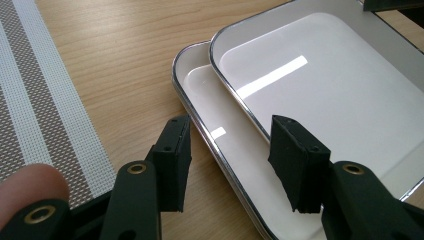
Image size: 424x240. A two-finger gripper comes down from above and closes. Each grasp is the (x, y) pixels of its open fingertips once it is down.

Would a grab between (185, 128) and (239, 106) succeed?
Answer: No

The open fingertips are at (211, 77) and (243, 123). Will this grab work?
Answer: No

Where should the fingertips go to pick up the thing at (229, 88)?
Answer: [[221, 117], [247, 104]]

